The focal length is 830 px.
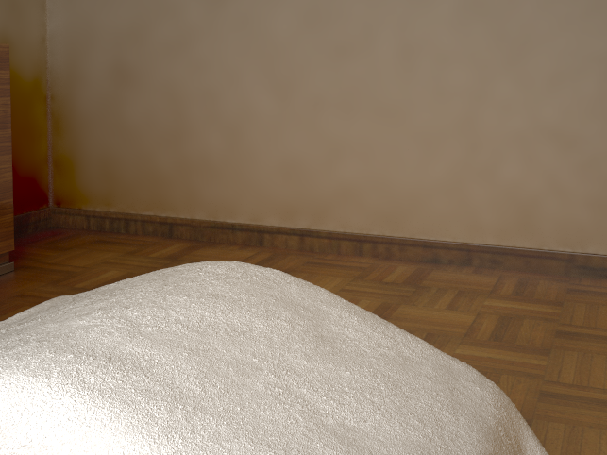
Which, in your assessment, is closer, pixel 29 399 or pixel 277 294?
pixel 29 399

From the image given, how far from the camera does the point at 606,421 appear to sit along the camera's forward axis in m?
2.04

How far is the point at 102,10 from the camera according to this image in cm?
389

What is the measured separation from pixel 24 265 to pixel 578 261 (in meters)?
2.22

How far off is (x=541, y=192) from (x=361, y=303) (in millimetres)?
921

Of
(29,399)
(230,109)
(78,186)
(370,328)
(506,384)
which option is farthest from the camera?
(78,186)

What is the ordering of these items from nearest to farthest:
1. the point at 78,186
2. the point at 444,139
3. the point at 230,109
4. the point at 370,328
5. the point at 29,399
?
the point at 29,399, the point at 370,328, the point at 444,139, the point at 230,109, the point at 78,186

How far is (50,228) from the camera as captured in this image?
414 cm

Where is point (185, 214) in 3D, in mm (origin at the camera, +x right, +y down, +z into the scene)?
(-554, -61, 3924)

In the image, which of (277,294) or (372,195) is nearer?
(277,294)

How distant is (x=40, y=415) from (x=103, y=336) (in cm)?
16

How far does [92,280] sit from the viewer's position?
321cm

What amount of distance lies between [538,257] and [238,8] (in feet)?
5.46

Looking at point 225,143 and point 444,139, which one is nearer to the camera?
point 444,139

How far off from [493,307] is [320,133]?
3.68 ft

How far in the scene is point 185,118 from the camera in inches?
151

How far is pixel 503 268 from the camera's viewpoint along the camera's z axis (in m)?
3.43

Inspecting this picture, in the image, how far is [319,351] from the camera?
1.16 meters

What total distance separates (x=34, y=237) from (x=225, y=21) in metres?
1.36

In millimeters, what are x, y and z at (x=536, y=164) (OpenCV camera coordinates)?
(923, -249, 3305)

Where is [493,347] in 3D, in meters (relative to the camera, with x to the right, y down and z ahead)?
(0.56, 0.35, 2.53)

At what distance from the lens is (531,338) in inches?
103

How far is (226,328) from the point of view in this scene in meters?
1.13
